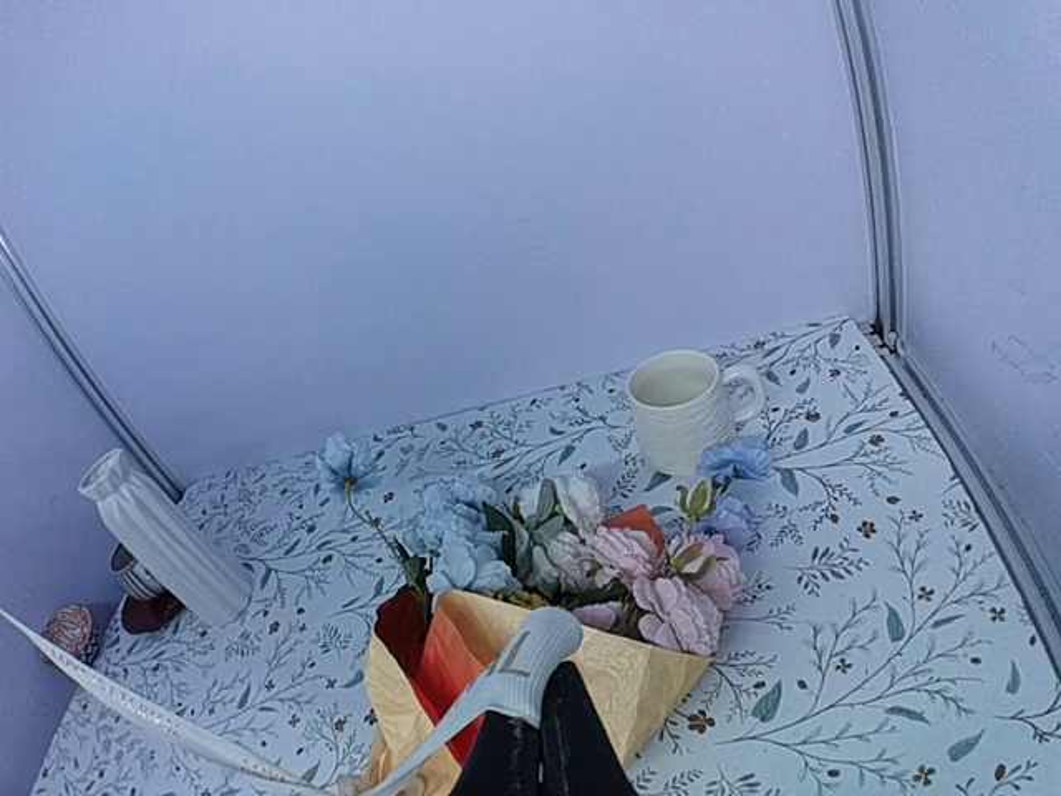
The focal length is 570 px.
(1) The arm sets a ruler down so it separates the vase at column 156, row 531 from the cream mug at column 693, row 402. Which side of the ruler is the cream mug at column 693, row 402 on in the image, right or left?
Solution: right
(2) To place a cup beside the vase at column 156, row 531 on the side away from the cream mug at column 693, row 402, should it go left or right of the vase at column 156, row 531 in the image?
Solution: left
